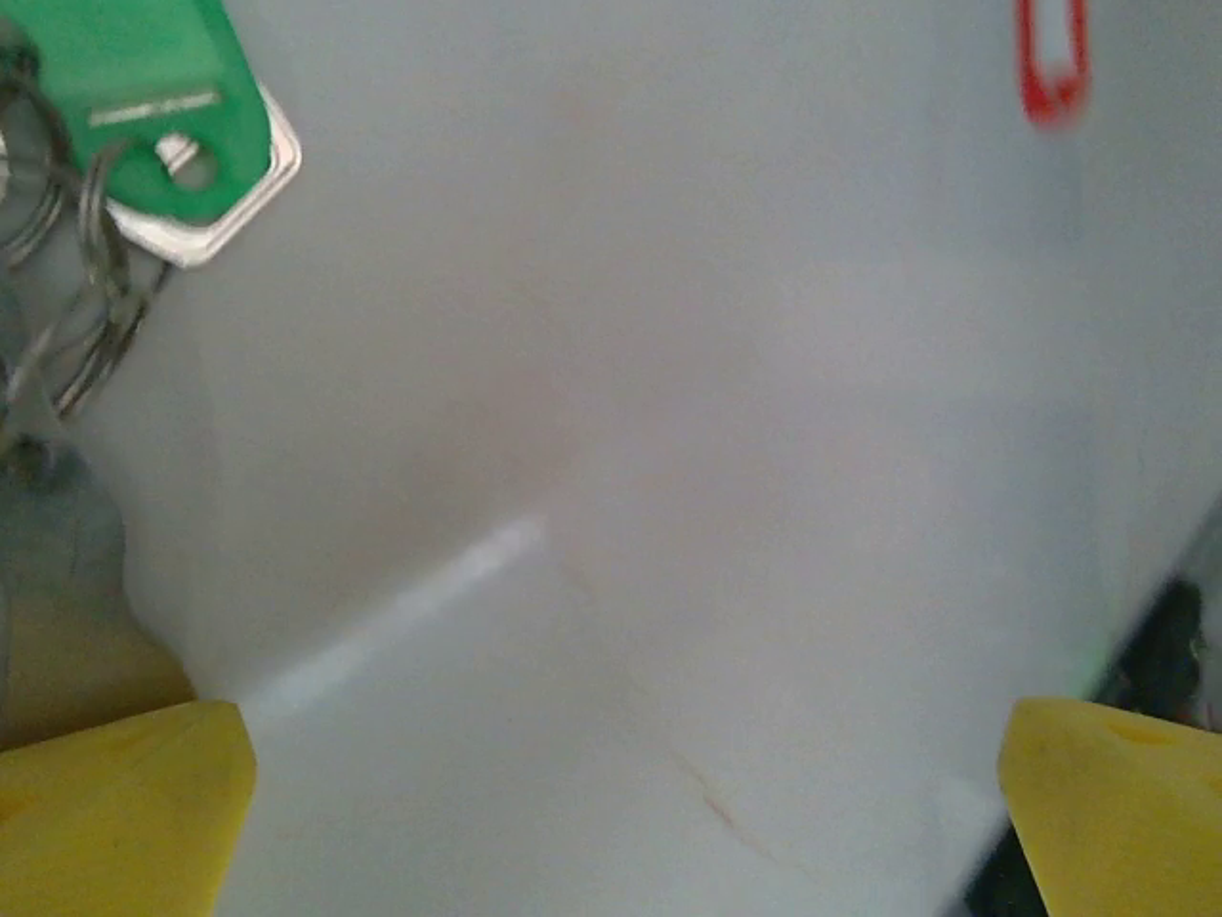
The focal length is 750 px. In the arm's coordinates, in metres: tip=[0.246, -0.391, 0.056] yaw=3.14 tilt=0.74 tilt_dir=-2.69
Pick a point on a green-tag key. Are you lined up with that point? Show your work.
Green-tag key: at (165, 86)
Spot straight below the gripper: (481, 649)
Error right in the image ≈ -0.040 m
Error up in the image ≈ 0.077 m
Image right, in the arm's axes = (cos(yaw), sin(yaw)) = (cos(3.14), sin(3.14)) = (-1.000, 0.002)
Image up, in the arm's axes = (-sin(yaw), cos(yaw)) = (-0.002, -1.000)
Move = error right · image right + error up · image up = -0.040 · (-1.000, 0.002) + 0.077 · (-0.002, -1.000) = (0.040, -0.077) m
Target = tip + move = (0.246, -0.391) + (0.040, -0.077) = (0.286, -0.468) m
Distance to move = √(0.040² + (-0.077)²) = 0.087 m
Lined up (within 0.02 m)? 0.087 ≥ 0.02, so no
